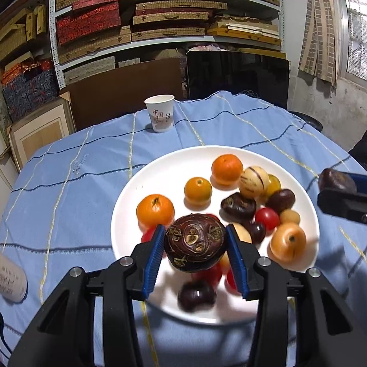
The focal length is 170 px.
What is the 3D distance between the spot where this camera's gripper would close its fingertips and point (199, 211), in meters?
0.100

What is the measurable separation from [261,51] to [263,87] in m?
0.347

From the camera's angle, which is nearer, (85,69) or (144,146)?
(144,146)

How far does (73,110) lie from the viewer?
3.233 ft

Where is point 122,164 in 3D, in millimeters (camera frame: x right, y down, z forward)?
(-123, -39, 336)

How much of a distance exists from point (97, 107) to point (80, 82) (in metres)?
0.250

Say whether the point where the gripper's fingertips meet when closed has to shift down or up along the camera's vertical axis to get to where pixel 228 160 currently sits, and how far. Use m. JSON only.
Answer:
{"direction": "up", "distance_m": 0.069}

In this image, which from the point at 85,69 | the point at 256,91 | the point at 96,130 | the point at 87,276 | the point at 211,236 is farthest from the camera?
the point at 256,91

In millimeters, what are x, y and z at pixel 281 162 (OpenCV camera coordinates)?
(195, -44, 304)

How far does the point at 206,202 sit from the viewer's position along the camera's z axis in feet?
0.731

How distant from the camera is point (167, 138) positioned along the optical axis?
0.398 meters

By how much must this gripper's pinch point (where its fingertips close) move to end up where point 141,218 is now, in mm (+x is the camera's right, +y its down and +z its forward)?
(-56, 3, 61)

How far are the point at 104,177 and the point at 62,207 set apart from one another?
0.331ft

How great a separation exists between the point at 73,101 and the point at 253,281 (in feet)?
4.476

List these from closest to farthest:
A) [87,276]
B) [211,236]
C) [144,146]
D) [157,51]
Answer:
[87,276] → [211,236] → [144,146] → [157,51]

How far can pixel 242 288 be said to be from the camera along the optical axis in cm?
6.5

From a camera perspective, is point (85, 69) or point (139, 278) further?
point (85, 69)

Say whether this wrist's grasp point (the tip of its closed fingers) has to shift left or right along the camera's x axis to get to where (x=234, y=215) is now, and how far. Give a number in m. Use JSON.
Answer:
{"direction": "right", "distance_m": 0.053}

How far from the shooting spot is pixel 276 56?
107.8cm

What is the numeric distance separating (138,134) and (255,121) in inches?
12.51

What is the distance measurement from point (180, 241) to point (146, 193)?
153 millimetres

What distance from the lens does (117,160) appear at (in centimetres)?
34.9

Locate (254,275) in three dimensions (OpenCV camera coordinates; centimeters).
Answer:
(3.3, 4.3, 6.8)

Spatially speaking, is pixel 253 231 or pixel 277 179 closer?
pixel 253 231

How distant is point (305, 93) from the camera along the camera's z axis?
1.159 metres

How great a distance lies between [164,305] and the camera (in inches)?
4.77

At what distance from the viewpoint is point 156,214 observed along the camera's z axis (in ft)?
0.616
